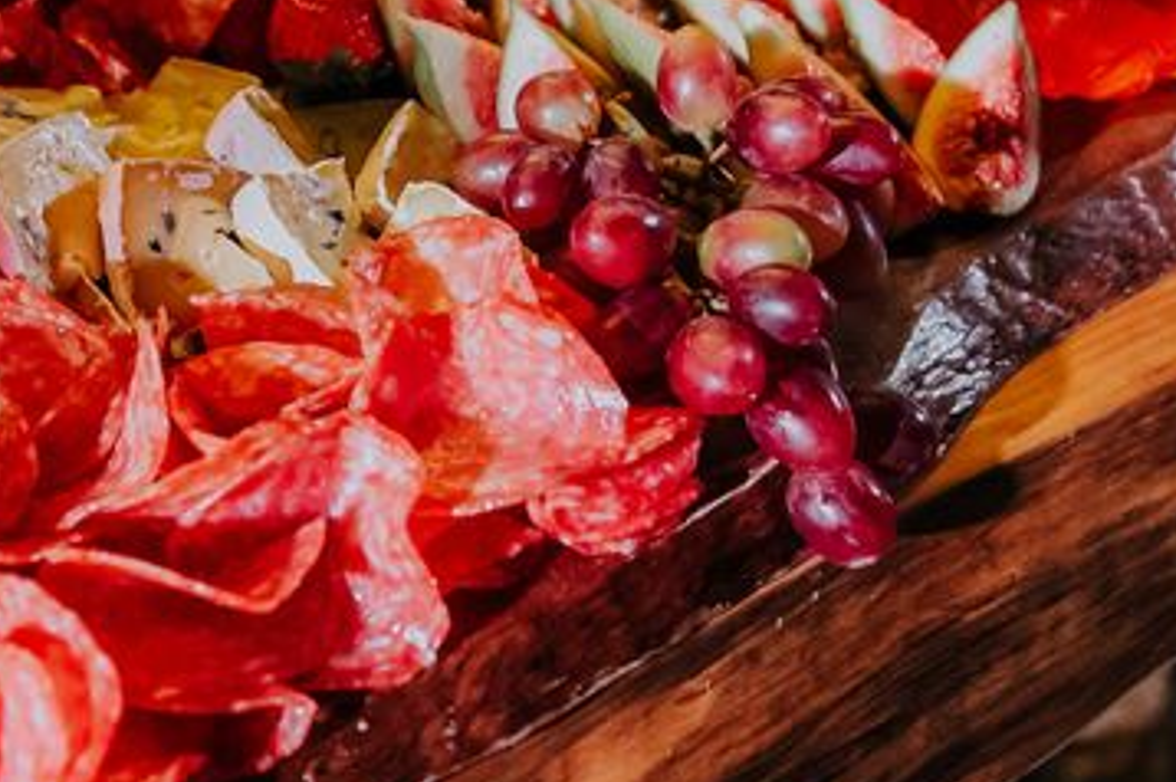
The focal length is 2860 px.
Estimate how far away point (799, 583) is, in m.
0.67
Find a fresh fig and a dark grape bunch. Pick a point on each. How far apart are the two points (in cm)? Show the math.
Fresh fig: at (983, 119), depth: about 71.9 cm
Dark grape bunch: at (724, 267), depth: about 65.1 cm
Difference across the image: about 8.4 cm
Depth difference = 71.9 - 65.1 = 6.8 cm
Distance = sqrt(difference across the image^2 + depth difference^2) = sqrt(8.4^2 + 6.8^2) = 10.8 cm
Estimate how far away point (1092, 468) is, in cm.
73.4
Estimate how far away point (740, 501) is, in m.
0.66
